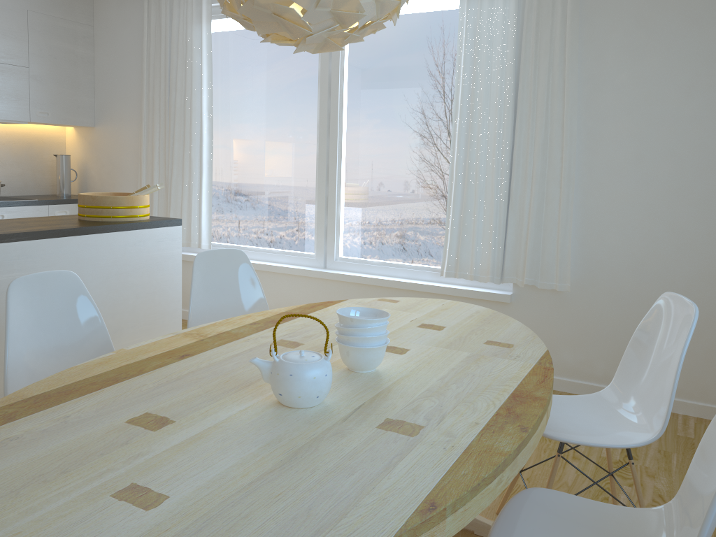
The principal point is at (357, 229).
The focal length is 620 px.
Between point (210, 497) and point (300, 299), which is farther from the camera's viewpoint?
point (300, 299)

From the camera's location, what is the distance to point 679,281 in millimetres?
3316

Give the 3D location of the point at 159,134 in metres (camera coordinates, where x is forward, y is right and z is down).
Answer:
(4.93, -1.58, -0.76)

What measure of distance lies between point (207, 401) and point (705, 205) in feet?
9.37

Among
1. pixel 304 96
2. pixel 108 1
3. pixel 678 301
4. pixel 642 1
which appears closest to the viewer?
pixel 678 301

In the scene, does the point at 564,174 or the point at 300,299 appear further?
the point at 300,299

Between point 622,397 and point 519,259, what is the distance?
1.50 meters

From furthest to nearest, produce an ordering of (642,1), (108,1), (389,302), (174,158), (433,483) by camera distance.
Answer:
1. (108,1)
2. (174,158)
3. (642,1)
4. (389,302)
5. (433,483)

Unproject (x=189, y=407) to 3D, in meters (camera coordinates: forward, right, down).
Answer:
(1.42, -0.39, 0.41)

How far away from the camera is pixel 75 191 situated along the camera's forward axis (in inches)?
218

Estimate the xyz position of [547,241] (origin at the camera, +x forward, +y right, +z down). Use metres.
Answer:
(3.55, 1.09, 0.07)

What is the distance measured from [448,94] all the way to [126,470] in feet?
10.7

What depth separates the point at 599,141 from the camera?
3.45 meters

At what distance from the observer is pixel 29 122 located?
4950 millimetres

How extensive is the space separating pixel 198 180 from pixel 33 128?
1.68 metres

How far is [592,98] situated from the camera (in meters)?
3.45

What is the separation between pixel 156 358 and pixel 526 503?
106 centimetres

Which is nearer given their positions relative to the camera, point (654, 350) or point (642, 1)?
point (654, 350)

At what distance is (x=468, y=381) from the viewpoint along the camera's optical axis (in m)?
1.65

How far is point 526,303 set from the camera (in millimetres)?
3715

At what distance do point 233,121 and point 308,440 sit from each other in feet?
12.5

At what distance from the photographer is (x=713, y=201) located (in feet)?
10.5

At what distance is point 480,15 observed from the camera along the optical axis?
363cm
